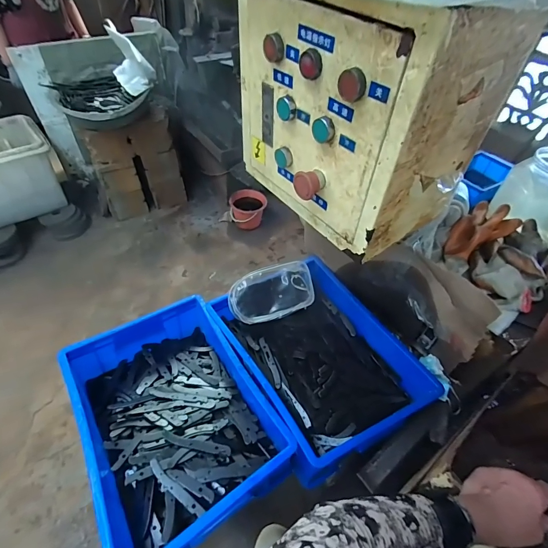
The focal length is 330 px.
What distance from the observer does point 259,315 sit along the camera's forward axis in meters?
0.750

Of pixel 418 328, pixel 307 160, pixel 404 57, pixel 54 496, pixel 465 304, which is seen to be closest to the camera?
pixel 404 57

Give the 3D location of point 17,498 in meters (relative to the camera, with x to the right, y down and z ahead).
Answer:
(-0.841, 0.736, 1.091)

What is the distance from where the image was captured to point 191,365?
70.8 cm

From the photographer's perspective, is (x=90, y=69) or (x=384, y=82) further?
(x=90, y=69)

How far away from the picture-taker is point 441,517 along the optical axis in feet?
1.123

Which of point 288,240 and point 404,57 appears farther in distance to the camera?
point 288,240

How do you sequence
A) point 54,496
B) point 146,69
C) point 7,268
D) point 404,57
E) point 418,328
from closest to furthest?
point 404,57
point 418,328
point 54,496
point 146,69
point 7,268

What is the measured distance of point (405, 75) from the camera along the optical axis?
0.296m

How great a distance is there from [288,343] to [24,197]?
69.88 inches

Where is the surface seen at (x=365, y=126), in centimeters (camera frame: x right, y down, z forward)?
(9.8, -15.8, 35.5)

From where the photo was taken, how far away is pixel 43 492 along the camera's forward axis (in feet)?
3.695

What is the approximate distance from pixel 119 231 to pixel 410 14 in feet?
6.539

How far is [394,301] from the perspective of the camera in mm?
714

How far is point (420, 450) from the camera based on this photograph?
83.7 cm

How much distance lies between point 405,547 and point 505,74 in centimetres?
48.7

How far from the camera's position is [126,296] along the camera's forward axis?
165.5 centimetres

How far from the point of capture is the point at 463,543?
1.133 ft

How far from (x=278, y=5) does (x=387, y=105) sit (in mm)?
179

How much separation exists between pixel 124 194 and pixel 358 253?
1.878 meters

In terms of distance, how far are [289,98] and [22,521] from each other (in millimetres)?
1468

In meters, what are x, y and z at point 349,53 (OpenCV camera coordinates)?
(0.075, -0.219, 0.331)

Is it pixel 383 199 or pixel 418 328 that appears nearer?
pixel 383 199
